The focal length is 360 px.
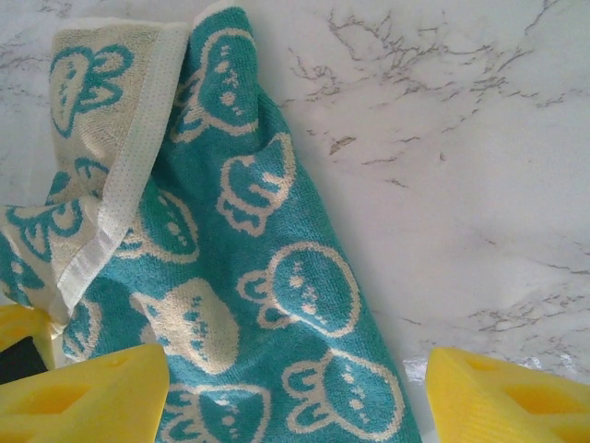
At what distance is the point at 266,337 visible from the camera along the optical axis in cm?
19.2

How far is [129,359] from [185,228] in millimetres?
108

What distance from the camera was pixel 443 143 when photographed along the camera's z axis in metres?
0.171

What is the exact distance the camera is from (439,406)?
0.087m

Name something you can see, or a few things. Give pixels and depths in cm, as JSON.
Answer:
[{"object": "teal cloth", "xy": [266, 277], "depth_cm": 18.4}]

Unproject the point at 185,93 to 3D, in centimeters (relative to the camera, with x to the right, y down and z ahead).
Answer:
(-5.6, -6.7, 18.5)

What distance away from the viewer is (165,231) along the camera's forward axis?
6.64 inches

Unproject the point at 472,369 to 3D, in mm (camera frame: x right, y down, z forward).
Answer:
(38, 31, 77)

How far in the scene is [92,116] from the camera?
174 mm

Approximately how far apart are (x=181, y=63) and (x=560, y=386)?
19.1 centimetres

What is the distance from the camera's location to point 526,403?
0.071 m

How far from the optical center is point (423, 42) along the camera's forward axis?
0.168m

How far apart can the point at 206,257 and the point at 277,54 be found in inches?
4.41

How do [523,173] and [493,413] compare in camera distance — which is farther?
[523,173]

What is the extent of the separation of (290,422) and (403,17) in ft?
0.706

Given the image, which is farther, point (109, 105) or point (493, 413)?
point (109, 105)

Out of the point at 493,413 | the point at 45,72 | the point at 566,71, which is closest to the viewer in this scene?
the point at 493,413

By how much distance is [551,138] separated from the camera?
0.159 meters
